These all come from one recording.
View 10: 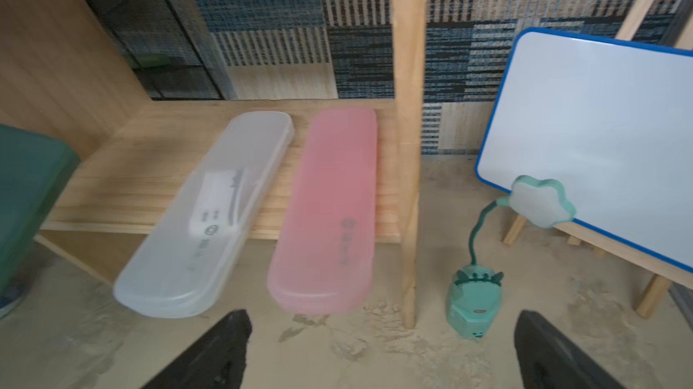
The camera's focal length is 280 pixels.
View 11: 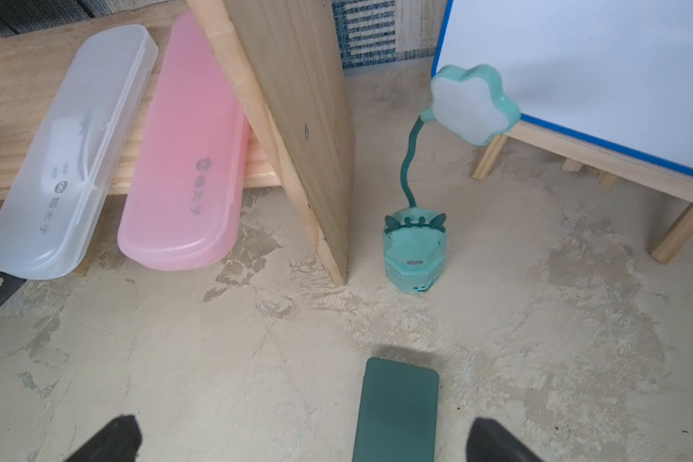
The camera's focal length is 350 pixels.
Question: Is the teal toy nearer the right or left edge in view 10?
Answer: right

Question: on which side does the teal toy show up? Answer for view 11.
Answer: right

